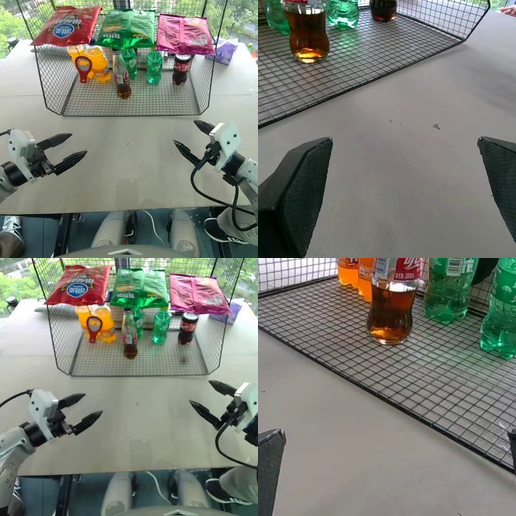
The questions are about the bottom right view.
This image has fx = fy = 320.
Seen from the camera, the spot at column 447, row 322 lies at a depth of 16.9 inches.
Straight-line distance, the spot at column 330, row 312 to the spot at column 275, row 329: 3.4 inches.
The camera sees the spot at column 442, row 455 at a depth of 9.6 inches.
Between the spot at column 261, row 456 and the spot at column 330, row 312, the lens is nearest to the spot at column 261, row 456.
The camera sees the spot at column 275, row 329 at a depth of 14.8 inches.
